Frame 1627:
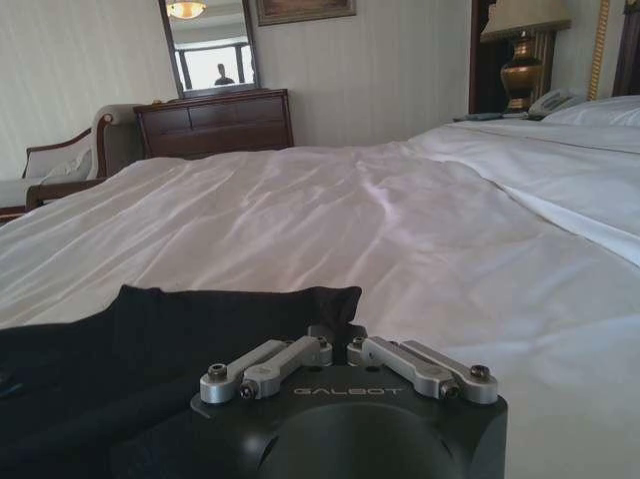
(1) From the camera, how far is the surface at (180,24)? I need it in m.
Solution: 3.13
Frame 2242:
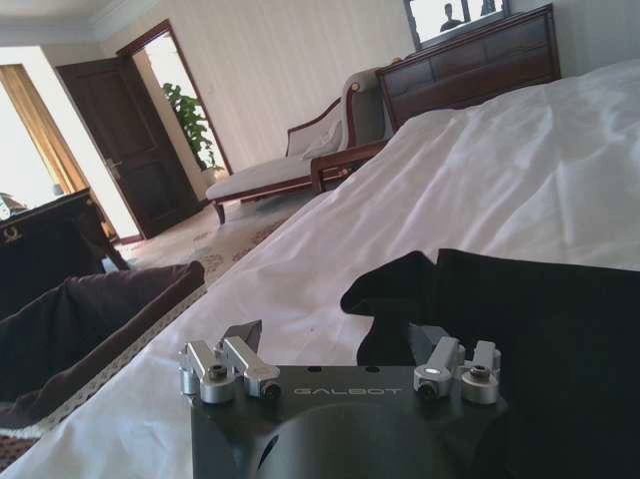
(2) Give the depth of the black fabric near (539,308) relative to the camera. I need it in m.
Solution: 0.31
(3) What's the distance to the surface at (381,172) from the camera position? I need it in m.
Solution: 0.92
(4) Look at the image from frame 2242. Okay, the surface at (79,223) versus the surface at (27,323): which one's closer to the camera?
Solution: surface at (27,323)
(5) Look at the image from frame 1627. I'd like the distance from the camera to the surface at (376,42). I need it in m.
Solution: 3.26
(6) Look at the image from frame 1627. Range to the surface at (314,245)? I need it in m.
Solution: 0.58
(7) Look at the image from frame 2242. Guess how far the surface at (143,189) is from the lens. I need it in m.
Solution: 4.53
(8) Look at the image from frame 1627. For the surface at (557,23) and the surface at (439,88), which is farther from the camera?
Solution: surface at (439,88)
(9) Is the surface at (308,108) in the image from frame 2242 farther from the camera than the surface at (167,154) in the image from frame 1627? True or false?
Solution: True
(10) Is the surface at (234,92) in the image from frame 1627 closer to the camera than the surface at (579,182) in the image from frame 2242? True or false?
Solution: False
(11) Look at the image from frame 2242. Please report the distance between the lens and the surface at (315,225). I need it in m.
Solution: 0.69
